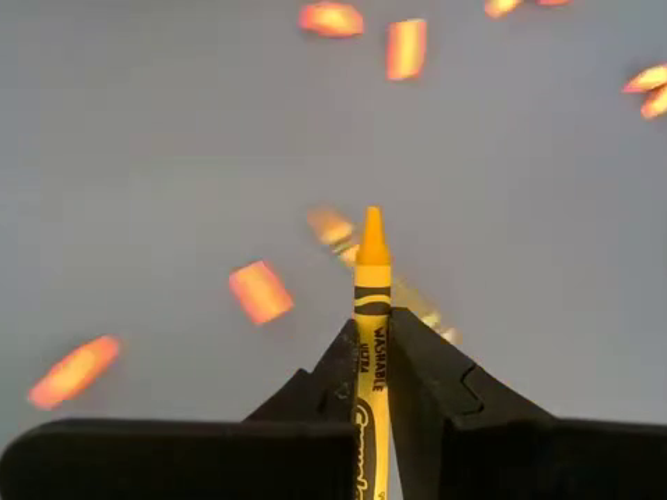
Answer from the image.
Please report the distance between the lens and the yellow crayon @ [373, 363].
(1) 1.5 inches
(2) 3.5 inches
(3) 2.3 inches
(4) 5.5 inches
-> (2)
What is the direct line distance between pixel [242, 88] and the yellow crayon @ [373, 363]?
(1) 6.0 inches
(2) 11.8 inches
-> (1)
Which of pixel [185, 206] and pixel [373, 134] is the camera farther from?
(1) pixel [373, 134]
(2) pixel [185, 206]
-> (1)
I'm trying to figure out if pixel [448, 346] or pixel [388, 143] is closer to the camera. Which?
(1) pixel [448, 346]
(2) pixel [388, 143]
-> (1)
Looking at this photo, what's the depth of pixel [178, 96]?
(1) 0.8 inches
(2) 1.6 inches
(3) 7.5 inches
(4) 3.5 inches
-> (3)
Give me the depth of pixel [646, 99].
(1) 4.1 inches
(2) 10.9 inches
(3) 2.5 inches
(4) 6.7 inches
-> (2)
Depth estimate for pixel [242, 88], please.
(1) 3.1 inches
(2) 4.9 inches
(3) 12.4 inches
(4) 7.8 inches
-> (4)
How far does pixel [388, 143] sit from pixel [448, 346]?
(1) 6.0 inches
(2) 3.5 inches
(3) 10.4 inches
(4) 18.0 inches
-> (1)
